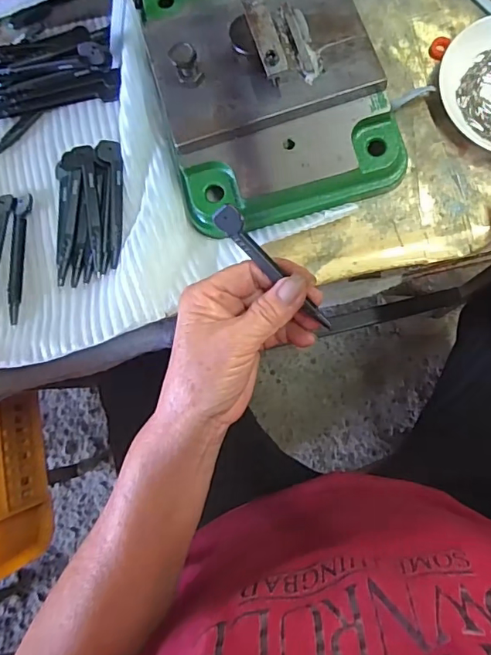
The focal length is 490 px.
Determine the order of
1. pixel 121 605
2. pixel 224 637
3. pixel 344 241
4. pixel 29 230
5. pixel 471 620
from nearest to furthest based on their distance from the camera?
pixel 471 620 < pixel 224 637 < pixel 121 605 < pixel 344 241 < pixel 29 230

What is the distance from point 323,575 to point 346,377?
575 mm

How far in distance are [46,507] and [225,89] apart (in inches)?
19.22

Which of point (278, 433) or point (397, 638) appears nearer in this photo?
point (397, 638)

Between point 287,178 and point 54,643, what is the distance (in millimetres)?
296

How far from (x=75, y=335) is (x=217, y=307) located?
11.4 cm

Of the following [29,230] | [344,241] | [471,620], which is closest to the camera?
[471,620]

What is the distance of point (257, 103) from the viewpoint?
313 mm

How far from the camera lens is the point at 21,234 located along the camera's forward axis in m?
0.384

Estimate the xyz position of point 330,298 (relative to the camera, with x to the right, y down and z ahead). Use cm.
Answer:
(6.6, -2.5, 35.7)

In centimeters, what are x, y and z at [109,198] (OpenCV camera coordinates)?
(-9.5, -9.9, 36.6)

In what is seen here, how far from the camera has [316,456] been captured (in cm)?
84.3

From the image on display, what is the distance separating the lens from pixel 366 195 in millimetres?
339

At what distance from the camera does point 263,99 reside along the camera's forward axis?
12.30 inches

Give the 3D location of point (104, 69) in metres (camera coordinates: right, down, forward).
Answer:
(-0.108, -0.208, 0.381)

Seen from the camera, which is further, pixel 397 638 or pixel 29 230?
pixel 29 230

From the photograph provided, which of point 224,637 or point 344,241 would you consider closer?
point 224,637

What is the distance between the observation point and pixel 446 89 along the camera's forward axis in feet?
1.057

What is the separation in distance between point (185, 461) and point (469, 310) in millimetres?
363

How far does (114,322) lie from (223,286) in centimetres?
9.2

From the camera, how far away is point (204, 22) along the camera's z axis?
32.6cm

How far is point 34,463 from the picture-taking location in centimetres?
59.9

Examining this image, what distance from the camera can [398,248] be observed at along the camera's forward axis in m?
0.332
